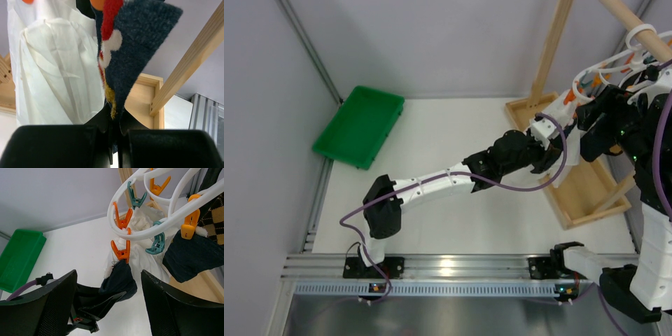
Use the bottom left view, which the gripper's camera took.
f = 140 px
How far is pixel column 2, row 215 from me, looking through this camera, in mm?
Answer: 773 mm
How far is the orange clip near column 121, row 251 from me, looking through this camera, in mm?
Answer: 207 mm
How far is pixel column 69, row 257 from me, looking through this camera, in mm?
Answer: 756 mm
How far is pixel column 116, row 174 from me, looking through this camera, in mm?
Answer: 591 mm
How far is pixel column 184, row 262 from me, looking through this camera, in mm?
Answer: 243 mm
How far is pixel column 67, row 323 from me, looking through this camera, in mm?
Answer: 117 mm
